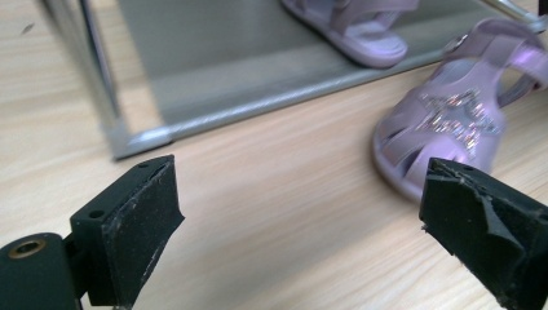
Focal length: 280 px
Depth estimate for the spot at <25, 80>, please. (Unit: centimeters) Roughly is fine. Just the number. 21
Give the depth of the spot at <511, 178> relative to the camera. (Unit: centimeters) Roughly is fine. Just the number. 20
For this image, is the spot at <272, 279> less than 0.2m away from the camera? yes
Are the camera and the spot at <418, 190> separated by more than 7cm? yes
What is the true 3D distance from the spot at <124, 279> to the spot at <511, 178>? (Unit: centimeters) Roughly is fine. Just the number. 25
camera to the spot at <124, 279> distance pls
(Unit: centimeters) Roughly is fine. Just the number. 7
